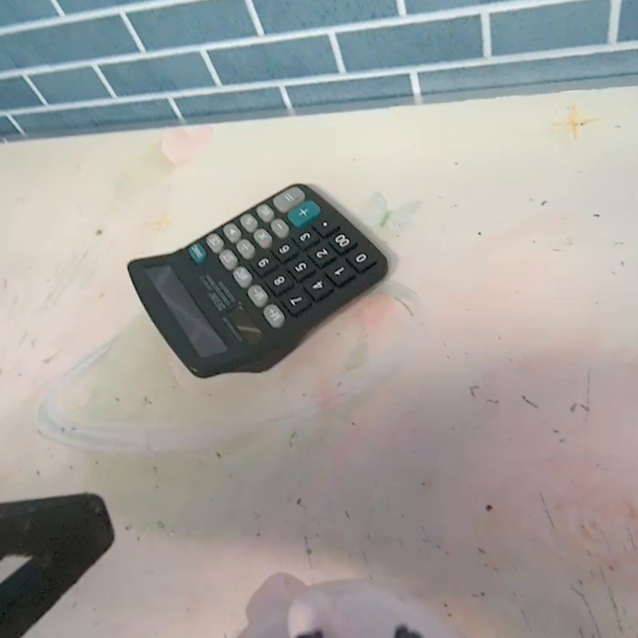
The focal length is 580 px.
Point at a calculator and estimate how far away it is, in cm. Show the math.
Pixel: (236, 295)
Opposite edges: (161, 333), (365, 236)
Size in pixels = sqrt((365 - 161)^2 + (333 - 236)^2) = 226 px
True size: about 14.7 cm
Distance = focal length * true size / size in pixels = 580 * 14.7 / 226 = 37.7 cm
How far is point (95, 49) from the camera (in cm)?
56.0
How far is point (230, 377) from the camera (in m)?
0.380
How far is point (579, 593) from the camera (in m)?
0.264
